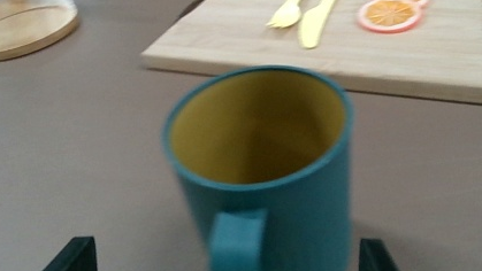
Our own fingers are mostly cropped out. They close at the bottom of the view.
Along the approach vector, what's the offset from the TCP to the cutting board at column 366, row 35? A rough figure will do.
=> Approx. 25 centimetres.
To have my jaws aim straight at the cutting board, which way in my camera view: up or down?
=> Needs to go up.
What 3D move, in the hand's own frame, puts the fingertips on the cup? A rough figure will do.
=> Roughly 1 centimetre to the right, 3 centimetres up and 0 centimetres back.
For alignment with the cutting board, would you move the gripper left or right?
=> Hmm, right.
